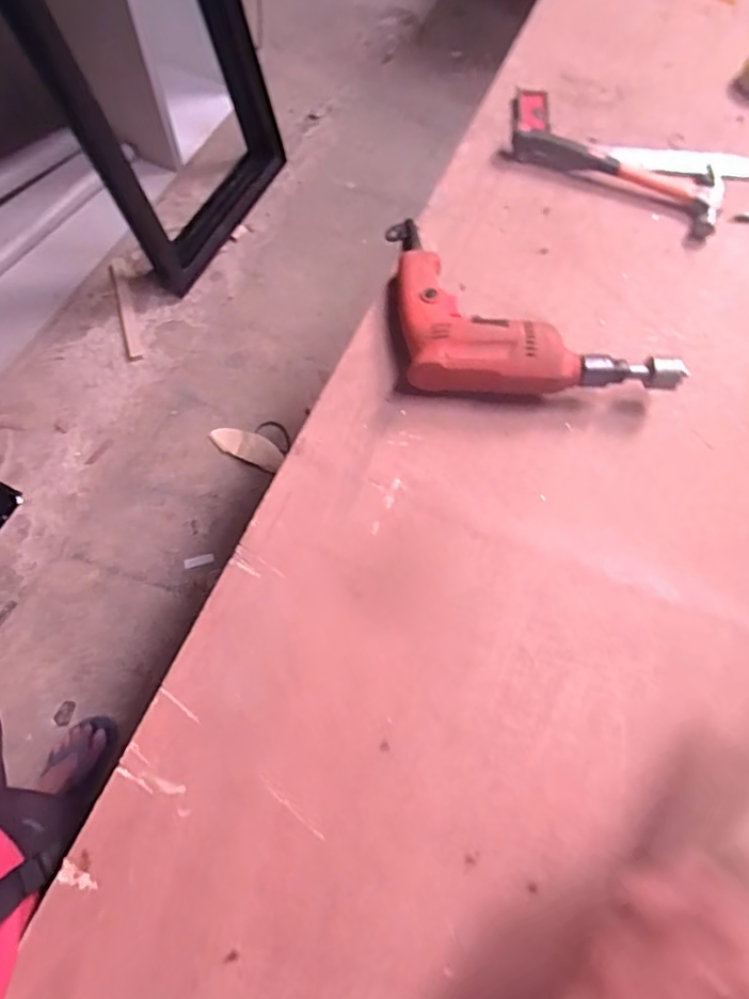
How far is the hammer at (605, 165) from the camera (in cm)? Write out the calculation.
Opposite edges: (515, 129), (717, 218)
Physical size across the line of sight ≈ 27.3 cm
Size in pixels = √((717 − 515)² + (218 − 129)²) = 221 px
Focal length ≈ 600 px
Distance = focal length × physical size ÷ size in pixels = 600 × 27.3 ÷ 221 = 74.1 cm
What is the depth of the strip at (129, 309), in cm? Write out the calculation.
Opposite edges: (117, 258), (137, 361)
Physical size across the line of sight ≈ 29.8 cm
Size in pixels = √((137 − 117)² + (361 − 258)²) = 105 px
Distance = focal length × physical size ÷ size in pixels = 600 × 29.8 ÷ 105 = 170.3 cm
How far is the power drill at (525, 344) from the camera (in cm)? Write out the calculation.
Opposite edges: (384, 236), (676, 389)
Physical size across the line of sight ≈ 35.3 cm
Size in pixels = √((676 − 384)² + (389 − 236)²) = 330 px
Distance = focal length × physical size ÷ size in pixels = 600 × 35.3 ÷ 330 = 64.2 cm
